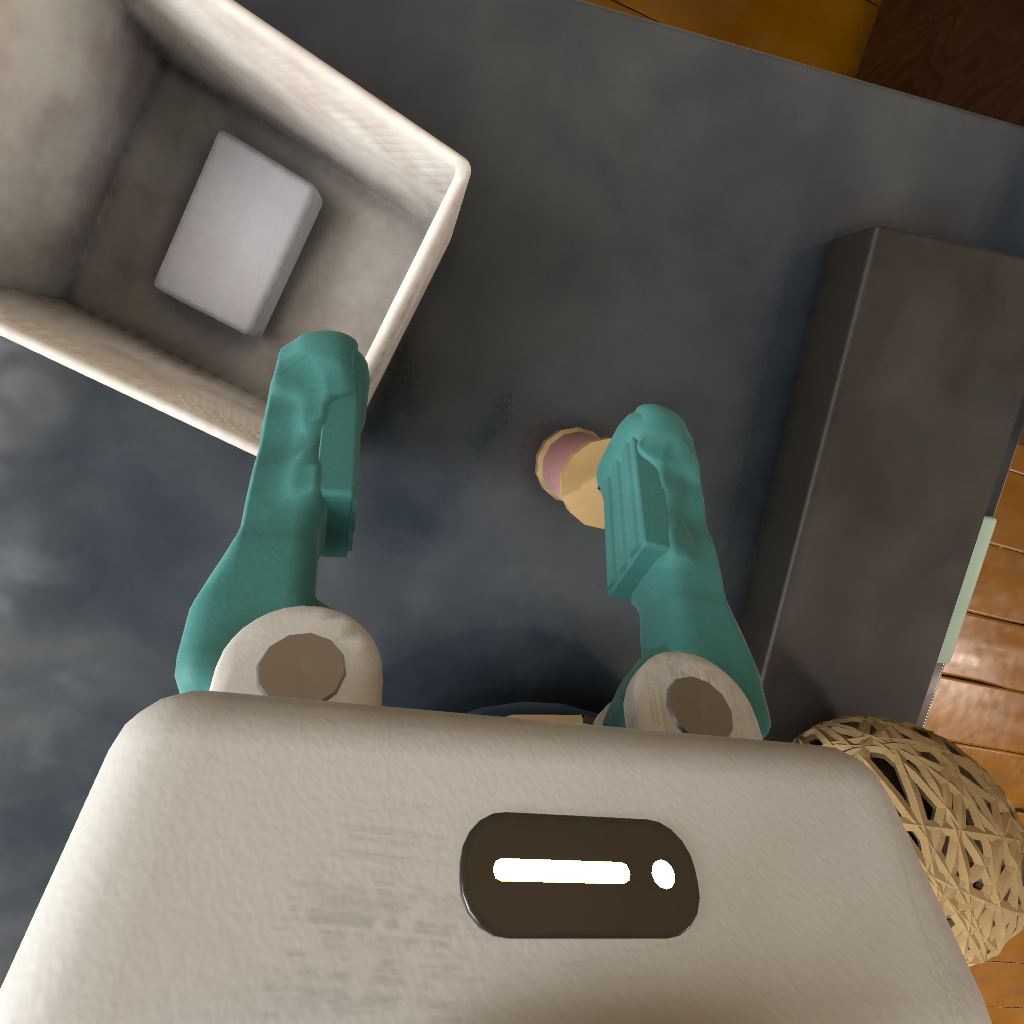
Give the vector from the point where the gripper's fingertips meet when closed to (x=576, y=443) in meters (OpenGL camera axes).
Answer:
(0.026, 0.003, -0.073)

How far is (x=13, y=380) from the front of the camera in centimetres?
18.5

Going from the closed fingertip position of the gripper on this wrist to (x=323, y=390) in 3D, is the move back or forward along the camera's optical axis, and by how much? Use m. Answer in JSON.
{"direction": "back", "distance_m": 0.024}

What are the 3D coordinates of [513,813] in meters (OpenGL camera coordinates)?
(0.000, -0.024, -0.044)

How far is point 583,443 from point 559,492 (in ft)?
0.063

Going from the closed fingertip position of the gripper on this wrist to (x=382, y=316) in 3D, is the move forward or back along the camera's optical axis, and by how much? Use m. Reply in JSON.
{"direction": "forward", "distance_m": 0.076}

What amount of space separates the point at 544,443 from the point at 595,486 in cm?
4.1

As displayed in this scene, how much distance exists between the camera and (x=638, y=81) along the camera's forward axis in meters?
0.196

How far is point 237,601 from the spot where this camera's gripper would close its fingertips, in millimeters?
68

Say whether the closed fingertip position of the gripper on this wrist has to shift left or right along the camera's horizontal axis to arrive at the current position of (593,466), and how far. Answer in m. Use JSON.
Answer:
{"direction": "right", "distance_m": 0.030}

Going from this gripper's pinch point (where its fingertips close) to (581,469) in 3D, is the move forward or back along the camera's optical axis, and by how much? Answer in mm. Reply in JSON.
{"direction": "forward", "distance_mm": 61}

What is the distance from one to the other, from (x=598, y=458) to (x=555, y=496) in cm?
4.3

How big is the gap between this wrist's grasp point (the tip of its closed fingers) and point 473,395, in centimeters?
9.4

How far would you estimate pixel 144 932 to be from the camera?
3.4 centimetres

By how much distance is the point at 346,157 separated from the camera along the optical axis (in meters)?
0.167

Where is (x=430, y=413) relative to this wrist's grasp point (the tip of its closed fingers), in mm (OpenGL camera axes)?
(-26, 16, -90)

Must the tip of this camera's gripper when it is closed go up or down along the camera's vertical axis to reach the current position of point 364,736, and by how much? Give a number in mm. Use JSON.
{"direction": "down", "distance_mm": 39}

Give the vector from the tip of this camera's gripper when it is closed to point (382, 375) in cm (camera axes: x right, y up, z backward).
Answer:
(-4.2, 2.8, -7.9)

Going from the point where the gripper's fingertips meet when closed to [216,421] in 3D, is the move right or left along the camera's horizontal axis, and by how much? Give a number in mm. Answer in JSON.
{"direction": "left", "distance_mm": 67}

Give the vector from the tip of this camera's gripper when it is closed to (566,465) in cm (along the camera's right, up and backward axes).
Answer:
(2.2, -0.5, -6.1)
